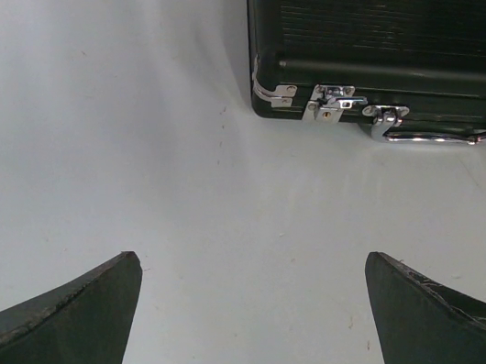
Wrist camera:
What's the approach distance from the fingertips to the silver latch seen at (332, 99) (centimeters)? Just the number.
15.7
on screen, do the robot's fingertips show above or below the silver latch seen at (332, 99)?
Below
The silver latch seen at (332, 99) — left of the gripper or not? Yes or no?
No
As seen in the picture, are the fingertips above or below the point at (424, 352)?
Above
